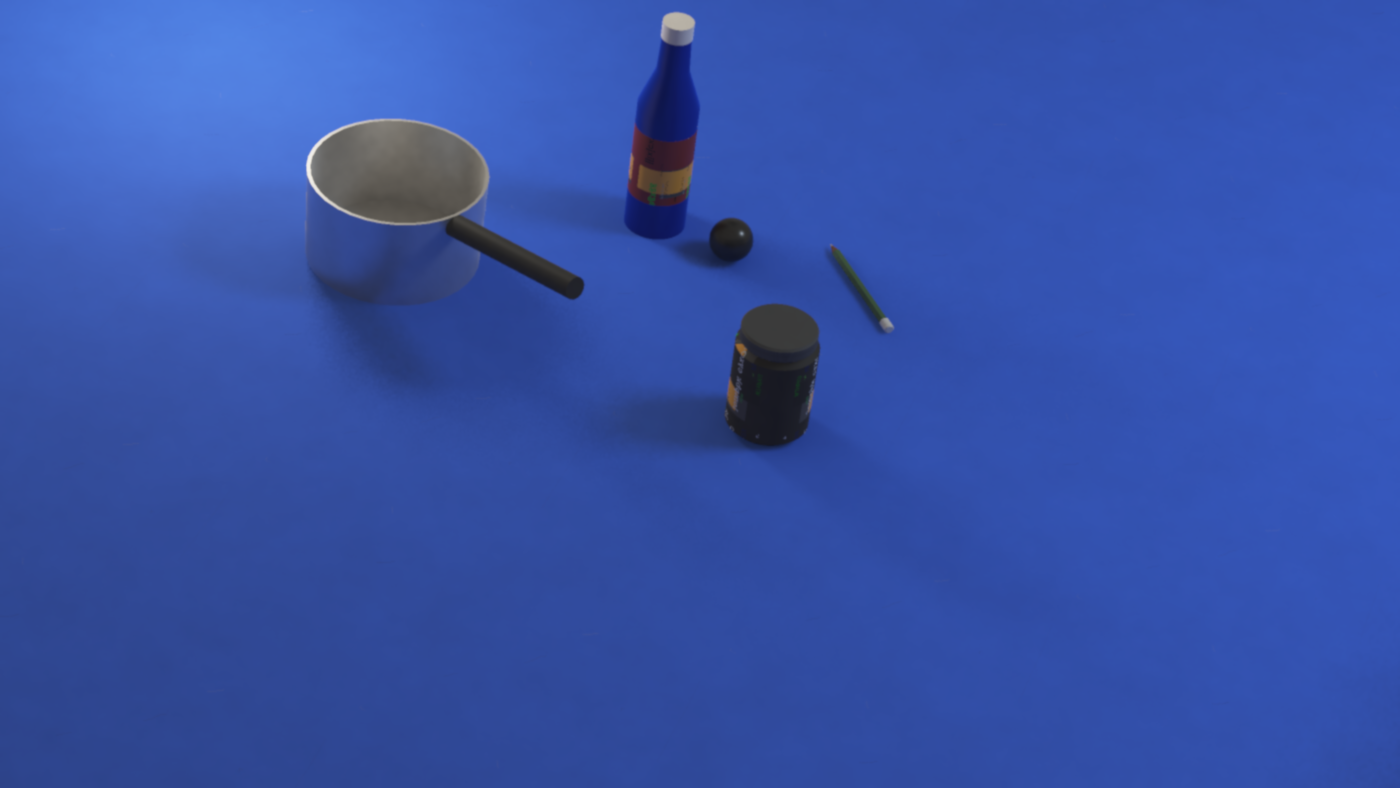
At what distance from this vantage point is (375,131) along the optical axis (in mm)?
3597

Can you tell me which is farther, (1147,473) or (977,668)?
(1147,473)

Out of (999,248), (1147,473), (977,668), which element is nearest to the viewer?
(977,668)

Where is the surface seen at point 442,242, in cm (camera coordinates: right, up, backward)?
(-23.8, 14.0, -349.6)

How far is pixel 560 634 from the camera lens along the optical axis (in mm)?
3197

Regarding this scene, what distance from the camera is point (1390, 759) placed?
10.450ft

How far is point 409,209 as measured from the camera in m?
3.640

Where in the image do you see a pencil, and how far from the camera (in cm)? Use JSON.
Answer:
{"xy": [862, 290], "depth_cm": 360.8}

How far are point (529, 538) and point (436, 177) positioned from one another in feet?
1.586

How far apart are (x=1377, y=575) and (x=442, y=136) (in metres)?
0.965

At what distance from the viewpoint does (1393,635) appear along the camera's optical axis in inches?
130.33

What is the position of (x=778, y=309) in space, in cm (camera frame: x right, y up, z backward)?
(7.0, 7.6, -339.9)

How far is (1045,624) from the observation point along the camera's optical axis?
3.273 m

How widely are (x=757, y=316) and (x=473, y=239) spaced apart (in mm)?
278

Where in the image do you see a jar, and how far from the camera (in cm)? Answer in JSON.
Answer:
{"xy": [773, 375], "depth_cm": 336.6}

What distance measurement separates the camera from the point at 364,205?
11.934ft

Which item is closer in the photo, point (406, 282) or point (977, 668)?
point (977, 668)

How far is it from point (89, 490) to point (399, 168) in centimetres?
52.0

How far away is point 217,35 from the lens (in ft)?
12.614
